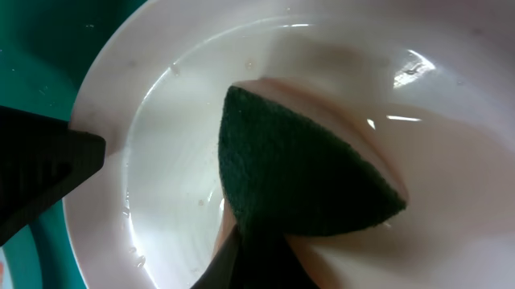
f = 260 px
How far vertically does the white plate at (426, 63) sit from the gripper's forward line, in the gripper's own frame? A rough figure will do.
Should be 0.06 m up.
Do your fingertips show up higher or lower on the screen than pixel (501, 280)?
The fingertips are higher in the picture.
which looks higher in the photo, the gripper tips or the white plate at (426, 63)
In the photo, the white plate at (426, 63) appears higher than the gripper tips.
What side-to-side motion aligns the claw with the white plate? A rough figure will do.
Roughly 0.05 m right.
